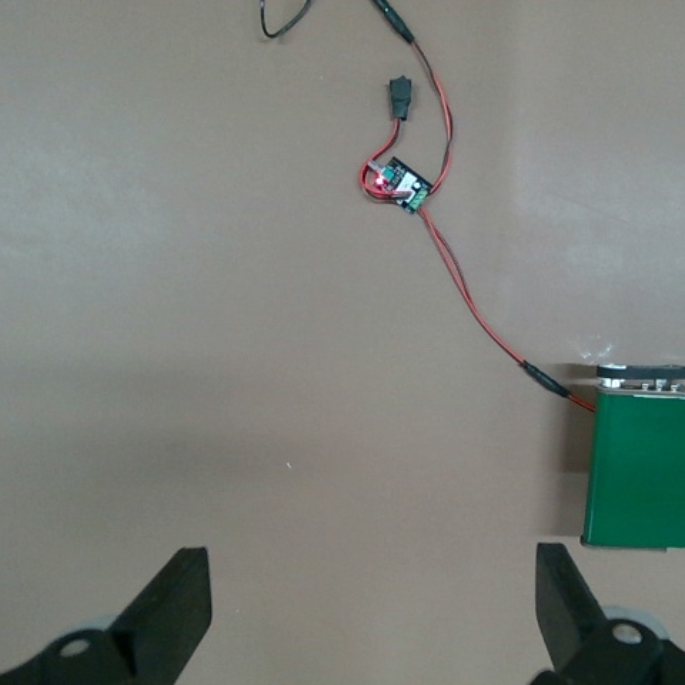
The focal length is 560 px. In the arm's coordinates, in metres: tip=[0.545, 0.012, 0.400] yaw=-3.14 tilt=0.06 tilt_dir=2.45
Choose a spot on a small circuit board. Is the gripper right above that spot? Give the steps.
Small circuit board: at (401, 179)
Spot straight below the gripper: (384, 360)
Gap right in the picture ≈ 0.021 m
Gap up in the picture ≈ 0.181 m
Picture right, in the arm's axes = (cos(yaw), sin(yaw)) = (cos(-3.14), sin(-3.14)) = (-1.000, -0.002)
Picture up, in the arm's axes = (-sin(yaw), cos(yaw)) = (0.002, -1.000)
Move = gap right · picture right + gap up · picture up = 0.021 · (-1.000, -0.002) + 0.181 · (0.002, -1.000) = (-0.021, -0.181) m
New position = tip + move = (0.545, 0.012) + (-0.021, -0.181) = (0.524, -0.169) m
Distance to move = √((-0.021)² + (-0.181)²) = 0.182 m
Lined up (within 0.02 m)? 0.182 ≥ 0.02, so no
